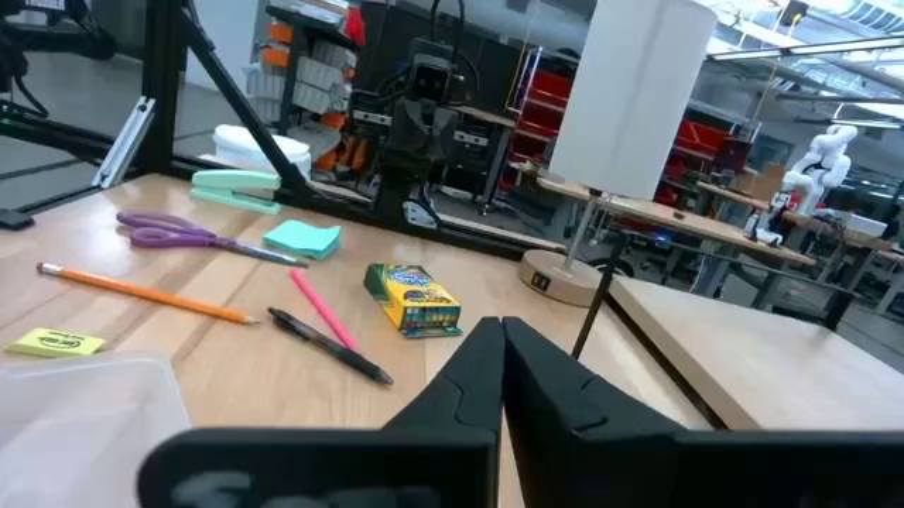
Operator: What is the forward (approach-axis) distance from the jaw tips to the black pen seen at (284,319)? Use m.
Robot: Approx. 0.268 m
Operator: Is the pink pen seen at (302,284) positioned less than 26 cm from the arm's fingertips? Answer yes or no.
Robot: No
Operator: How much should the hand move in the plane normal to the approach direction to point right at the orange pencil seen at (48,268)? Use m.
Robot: Left 0.355 m, down 0.089 m
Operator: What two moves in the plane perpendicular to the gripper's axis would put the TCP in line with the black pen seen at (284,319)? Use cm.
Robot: Left 16.3 cm, down 14.2 cm
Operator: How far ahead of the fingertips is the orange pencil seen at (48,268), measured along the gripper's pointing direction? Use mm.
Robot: Approx. 260 mm
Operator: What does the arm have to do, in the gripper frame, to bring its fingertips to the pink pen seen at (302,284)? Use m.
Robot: Left 0.172 m, down 0.144 m, forward 0.350 m
